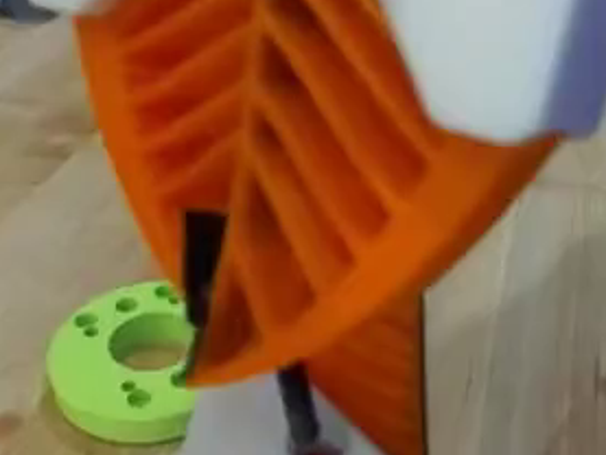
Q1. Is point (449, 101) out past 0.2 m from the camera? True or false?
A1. False

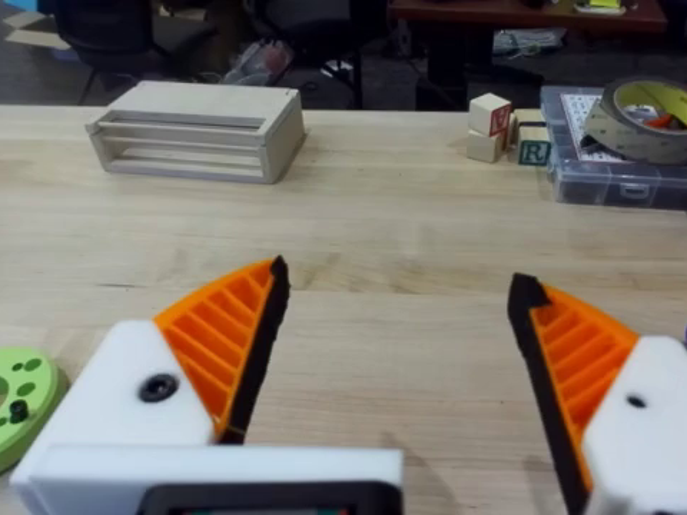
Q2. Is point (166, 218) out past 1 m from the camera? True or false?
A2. False

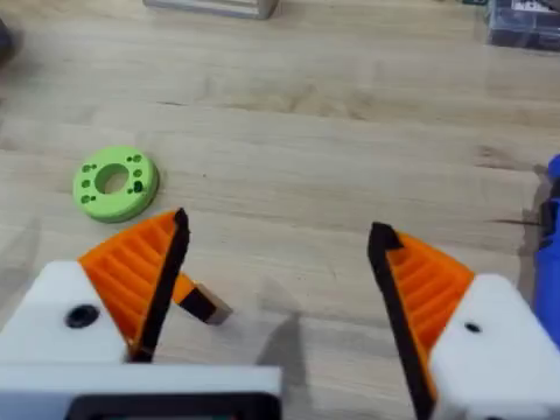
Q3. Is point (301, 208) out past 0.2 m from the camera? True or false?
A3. True

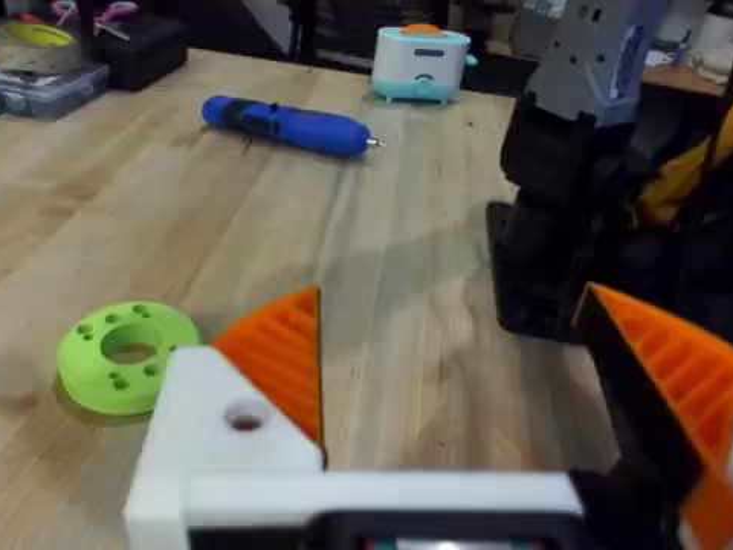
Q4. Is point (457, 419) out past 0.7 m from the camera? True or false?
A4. False

